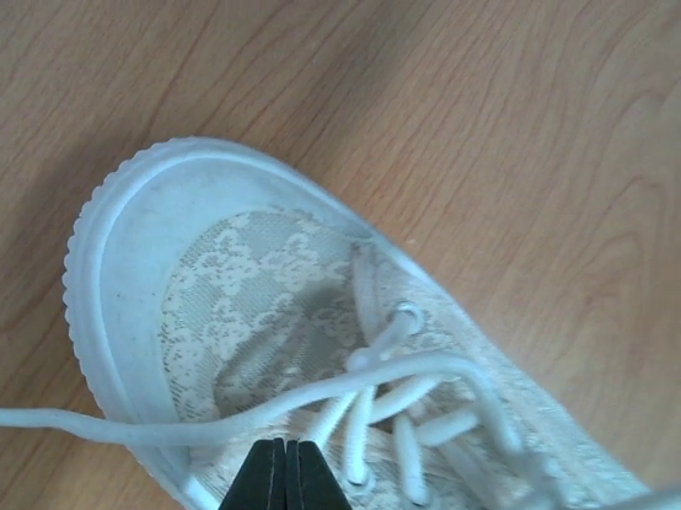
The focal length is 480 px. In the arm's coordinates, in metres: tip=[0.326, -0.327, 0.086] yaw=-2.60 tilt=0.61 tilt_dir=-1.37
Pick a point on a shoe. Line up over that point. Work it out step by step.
Shoe: at (242, 312)
Going straight down, the gripper lands at: (286, 470)
Offset right in the image ≈ -0.006 m
Offset up in the image ≈ 0.035 m
Image right, in the arm's axes = (cos(yaw), sin(yaw)) = (cos(-2.60), sin(-2.60)) = (-0.857, -0.516)
Image up, in the arm's axes = (-sin(yaw), cos(yaw)) = (0.516, -0.857)
Move = offset right × image right + offset up × image up = -0.006 × (-0.857, -0.516) + 0.035 × (0.516, -0.857) = (0.023, -0.027) m
Goal = tip + move = (0.326, -0.327) + (0.023, -0.027) = (0.349, -0.354) m
Length of the move = √(0.023² + (-0.027)²) = 0.035 m
Lined up already (within 0.02 m)? 0.035 ≥ 0.02, so no
